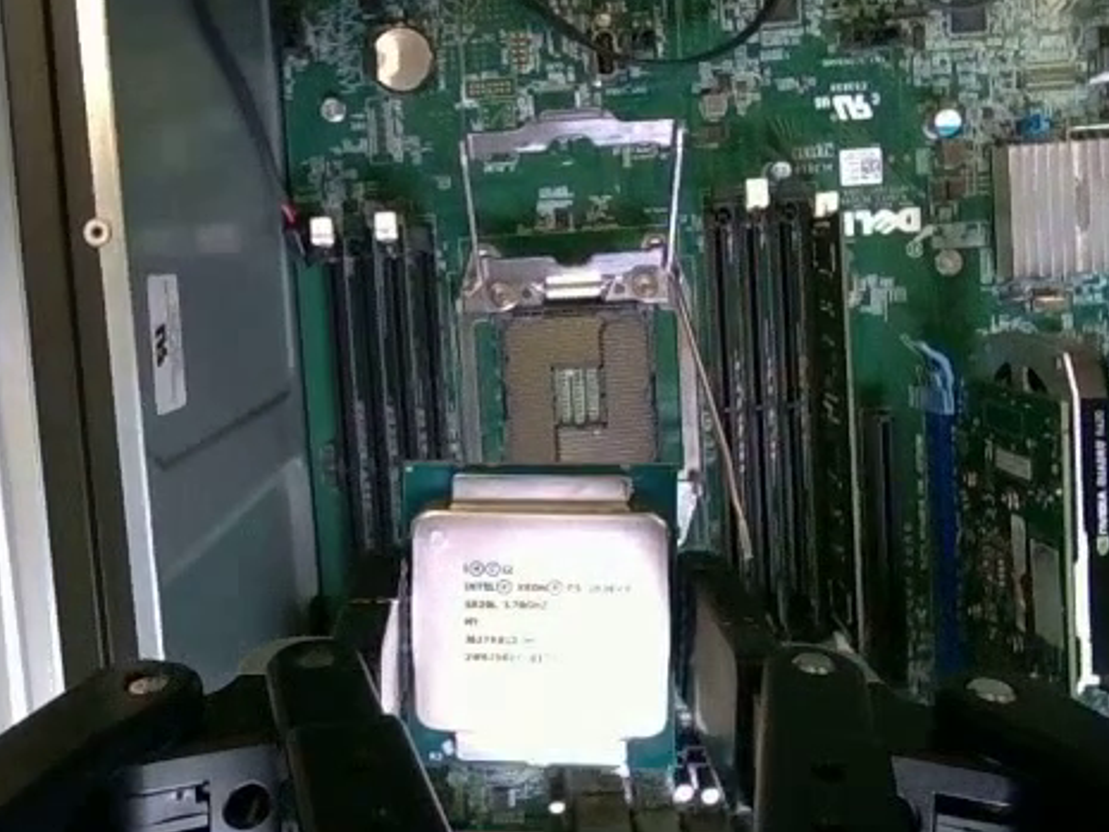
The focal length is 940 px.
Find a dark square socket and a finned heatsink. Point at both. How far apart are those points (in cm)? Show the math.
Dark square socket: at (578, 377), depth ≈ 30.6 cm
Finned heatsink: at (1079, 210), depth ≈ 28.7 cm
Difference across the image ≈ 16.1 cm
Depth difference = 30.6 − 28.7 = 1.9 cm
Straight-line distance = √(difference across the image² + depth difference²) = √(16.1² + 1.9²) = 16.2 cm
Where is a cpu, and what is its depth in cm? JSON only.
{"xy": [542, 628], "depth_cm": 13.9}
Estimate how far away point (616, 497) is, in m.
0.15
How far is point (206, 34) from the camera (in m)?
0.24
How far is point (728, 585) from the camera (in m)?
0.13
